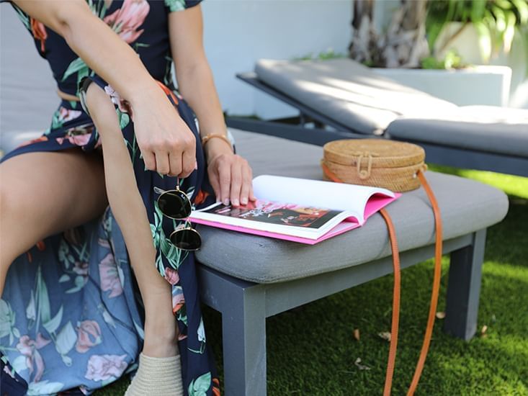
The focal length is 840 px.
> Of the two, the white planter located at (x=457, y=83) and the lounger cushion located at (x=354, y=243), which one is farther back?
a. the white planter b. the lounger cushion
a.
> how far between the woven straw bag lid located at (x=374, y=152) and the open magazine located at (x=297, y=209)
a. 0.50 metres b. 1.36 metres c. 0.30 metres d. 0.82 metres
c.
> Tell me the actual length of the round rattan bag located at (x=374, y=163).
a. 0.21 metres b. 0.14 metres c. 0.09 metres
a.
